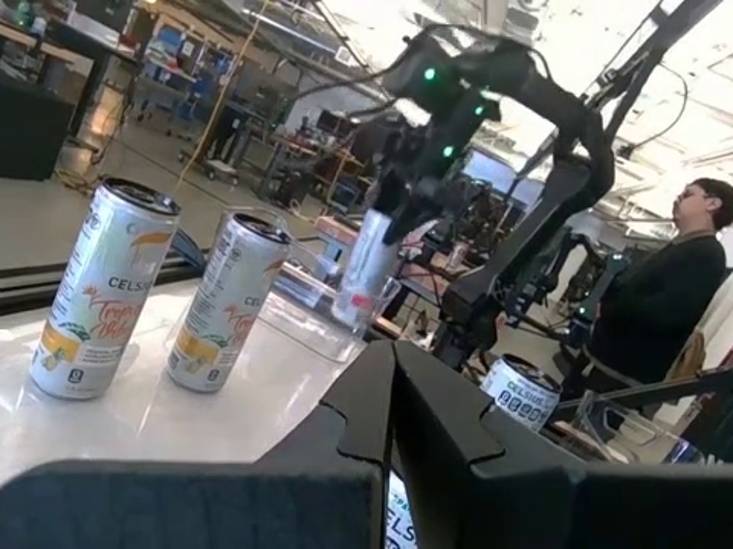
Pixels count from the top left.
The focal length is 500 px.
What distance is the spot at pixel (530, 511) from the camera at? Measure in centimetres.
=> It's about 4.4 cm away.
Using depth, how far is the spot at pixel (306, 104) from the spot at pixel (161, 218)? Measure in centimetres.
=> Straight line: 445.4 cm.
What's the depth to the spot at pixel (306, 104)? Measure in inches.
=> Its depth is about 177.1 in.
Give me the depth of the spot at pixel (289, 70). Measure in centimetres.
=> Roughly 442.2 cm from the viewpoint.
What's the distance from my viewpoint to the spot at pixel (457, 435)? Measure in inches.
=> Around 2.6 in.
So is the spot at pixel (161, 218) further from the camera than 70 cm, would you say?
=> no
